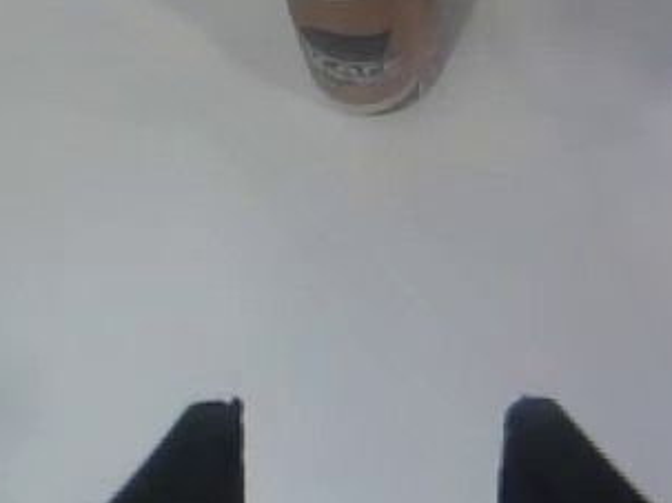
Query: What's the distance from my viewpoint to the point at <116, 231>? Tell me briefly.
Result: Looking through the camera, the point at <116, 231> is about 466 mm away.
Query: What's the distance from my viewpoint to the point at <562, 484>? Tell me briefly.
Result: Looking through the camera, the point at <562, 484> is about 99 mm away.
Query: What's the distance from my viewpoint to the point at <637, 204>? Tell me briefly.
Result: Looking through the camera, the point at <637, 204> is about 443 mm away.
